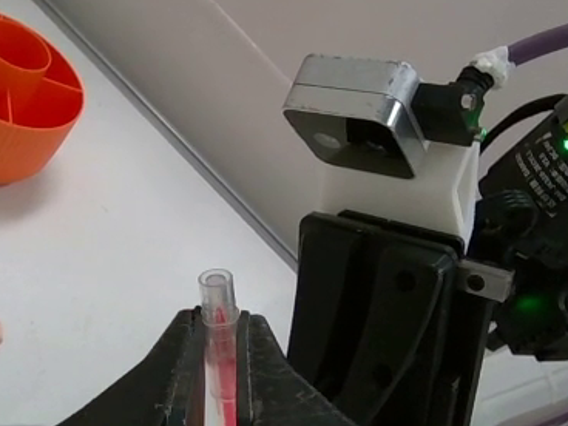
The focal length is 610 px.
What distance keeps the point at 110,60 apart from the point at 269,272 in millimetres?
386

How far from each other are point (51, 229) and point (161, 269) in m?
0.122

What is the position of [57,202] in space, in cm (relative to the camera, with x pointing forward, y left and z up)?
(59.6, 22.7, 1.0)

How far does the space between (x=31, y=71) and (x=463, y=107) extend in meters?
0.422

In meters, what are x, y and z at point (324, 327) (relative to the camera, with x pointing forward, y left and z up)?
(0.213, -0.014, -0.041)

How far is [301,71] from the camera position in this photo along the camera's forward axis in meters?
0.208

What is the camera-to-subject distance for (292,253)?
836mm

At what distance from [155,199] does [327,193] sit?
0.491 metres

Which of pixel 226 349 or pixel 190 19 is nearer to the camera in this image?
pixel 226 349

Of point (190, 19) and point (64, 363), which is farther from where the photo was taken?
point (190, 19)

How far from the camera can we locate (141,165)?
28.36 inches

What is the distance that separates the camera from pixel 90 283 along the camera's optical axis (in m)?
0.559

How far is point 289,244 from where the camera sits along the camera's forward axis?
0.860 metres

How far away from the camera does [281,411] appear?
8.4cm

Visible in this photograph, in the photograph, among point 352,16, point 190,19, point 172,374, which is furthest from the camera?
point 190,19

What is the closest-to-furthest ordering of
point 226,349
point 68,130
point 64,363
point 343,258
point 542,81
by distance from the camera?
point 226,349, point 343,258, point 64,363, point 68,130, point 542,81

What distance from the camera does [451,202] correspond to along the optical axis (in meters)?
0.209

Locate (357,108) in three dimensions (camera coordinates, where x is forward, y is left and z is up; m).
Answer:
(0.192, -0.022, 0.032)

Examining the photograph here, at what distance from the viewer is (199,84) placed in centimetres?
83.3

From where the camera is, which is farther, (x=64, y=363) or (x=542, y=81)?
(x=542, y=81)

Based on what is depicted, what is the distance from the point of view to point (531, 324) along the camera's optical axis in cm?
30.4

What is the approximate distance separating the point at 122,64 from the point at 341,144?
72.3 centimetres

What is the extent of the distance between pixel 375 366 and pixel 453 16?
0.584 m
